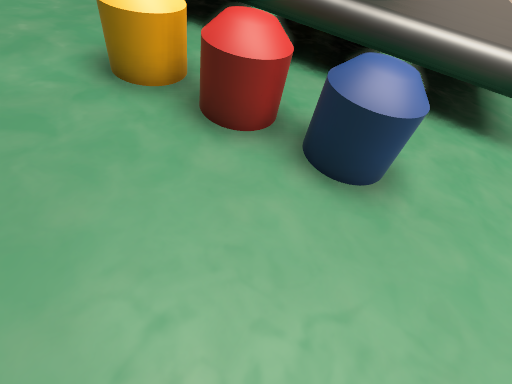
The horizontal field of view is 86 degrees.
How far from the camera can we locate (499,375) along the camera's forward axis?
0.168m

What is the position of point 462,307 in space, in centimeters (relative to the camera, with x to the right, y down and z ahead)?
(14.6, 8.1, 19.5)

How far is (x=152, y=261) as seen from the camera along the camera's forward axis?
0.179m

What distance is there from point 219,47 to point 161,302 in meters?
0.206

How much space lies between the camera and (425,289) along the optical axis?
0.200m

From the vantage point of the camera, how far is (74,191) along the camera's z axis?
0.674 ft

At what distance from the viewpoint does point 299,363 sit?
0.154 m

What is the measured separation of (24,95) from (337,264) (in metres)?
0.329

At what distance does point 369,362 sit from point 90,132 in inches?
11.01

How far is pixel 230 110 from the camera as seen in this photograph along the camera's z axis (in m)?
0.275

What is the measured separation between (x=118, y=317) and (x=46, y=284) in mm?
47

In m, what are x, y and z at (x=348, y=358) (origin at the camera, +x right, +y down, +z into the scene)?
(0.054, 0.096, 0.160)

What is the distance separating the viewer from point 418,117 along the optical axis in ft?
0.708

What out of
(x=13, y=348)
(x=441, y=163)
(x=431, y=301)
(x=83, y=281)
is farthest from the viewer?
(x=441, y=163)

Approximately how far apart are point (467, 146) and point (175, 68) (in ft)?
1.228

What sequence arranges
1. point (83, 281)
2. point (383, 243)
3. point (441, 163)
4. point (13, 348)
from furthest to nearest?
point (441, 163) → point (383, 243) → point (83, 281) → point (13, 348)

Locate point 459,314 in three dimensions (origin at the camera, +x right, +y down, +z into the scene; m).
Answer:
(0.141, 0.085, 0.191)

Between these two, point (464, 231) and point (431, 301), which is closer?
point (431, 301)

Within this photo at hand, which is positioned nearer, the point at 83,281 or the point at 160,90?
the point at 83,281

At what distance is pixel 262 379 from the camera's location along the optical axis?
14.6 cm

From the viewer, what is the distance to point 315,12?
1.235 feet

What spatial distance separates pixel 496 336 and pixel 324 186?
0.517ft
